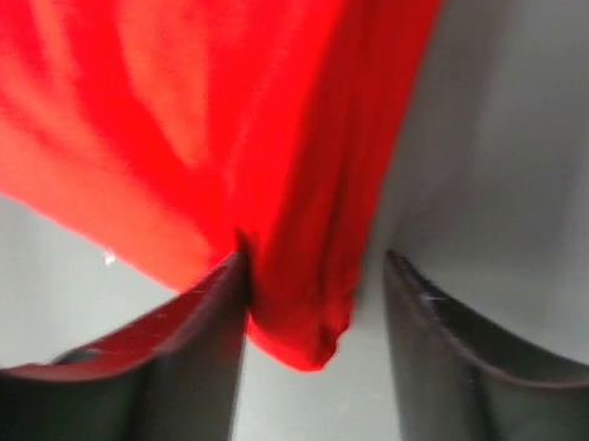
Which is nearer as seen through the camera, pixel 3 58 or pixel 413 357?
pixel 413 357

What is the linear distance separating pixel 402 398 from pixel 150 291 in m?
0.131

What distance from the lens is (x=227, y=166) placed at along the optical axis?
0.442 feet

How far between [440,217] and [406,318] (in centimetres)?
3.8

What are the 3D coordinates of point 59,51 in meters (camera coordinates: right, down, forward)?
(-0.072, -0.052, 0.153)

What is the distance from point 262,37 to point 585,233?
0.095 meters

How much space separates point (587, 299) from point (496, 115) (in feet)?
0.178

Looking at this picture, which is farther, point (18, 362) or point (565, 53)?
point (18, 362)

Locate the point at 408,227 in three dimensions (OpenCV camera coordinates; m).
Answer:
(0.034, 0.002, 0.145)

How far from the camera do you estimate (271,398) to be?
20.2 centimetres

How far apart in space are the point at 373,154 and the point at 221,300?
0.053 metres

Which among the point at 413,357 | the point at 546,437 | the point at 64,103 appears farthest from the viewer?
the point at 64,103

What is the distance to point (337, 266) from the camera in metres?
0.139

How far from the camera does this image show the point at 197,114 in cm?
13.8

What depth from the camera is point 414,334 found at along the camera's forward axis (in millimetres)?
105

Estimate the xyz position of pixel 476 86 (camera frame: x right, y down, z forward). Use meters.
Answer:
(0.046, -0.034, 0.121)

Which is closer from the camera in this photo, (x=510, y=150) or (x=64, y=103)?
(x=510, y=150)

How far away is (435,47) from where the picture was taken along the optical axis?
123 millimetres

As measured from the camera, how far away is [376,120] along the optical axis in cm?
12.2

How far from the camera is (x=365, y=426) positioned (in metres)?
0.182

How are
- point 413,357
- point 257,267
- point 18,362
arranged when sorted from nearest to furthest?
point 413,357 → point 257,267 → point 18,362

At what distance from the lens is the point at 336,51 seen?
0.109 meters

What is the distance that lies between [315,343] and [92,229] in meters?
0.090
